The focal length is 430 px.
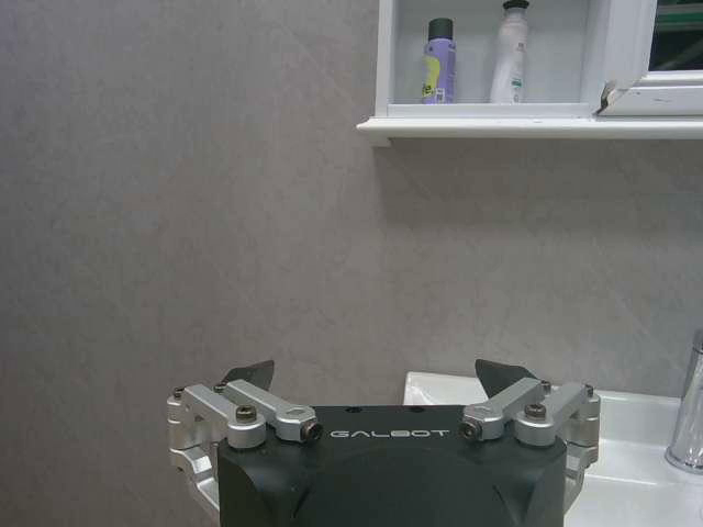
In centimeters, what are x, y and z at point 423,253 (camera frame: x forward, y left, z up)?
(68.3, -11.1, 2.6)

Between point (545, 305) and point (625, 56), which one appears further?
point (545, 305)

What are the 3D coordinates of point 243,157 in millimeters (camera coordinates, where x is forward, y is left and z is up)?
(723, 186, 188)

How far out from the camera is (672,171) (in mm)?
597

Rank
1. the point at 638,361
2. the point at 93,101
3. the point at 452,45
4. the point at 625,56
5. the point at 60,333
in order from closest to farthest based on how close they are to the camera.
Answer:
the point at 625,56, the point at 452,45, the point at 638,361, the point at 93,101, the point at 60,333

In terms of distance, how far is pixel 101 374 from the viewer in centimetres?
83.8

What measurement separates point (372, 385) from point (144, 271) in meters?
0.47

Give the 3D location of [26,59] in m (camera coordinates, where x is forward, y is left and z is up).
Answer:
(0.780, 0.599, 0.384)

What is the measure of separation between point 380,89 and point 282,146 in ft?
0.68

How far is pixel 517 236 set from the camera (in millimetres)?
650

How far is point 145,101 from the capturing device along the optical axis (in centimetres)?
74.4

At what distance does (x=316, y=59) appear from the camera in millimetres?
677

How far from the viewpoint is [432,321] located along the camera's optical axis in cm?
69.5

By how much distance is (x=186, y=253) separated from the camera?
0.77 metres

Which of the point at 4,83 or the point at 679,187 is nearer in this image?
the point at 679,187

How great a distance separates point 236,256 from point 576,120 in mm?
550

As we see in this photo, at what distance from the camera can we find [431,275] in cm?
68.5

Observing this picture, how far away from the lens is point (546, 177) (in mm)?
631

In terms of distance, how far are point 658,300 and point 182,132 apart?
2.627 feet

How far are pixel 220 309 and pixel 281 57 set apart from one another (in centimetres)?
43.8

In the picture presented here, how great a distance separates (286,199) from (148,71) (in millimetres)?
330

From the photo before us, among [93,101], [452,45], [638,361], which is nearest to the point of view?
[452,45]

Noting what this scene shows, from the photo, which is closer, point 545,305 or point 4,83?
point 545,305
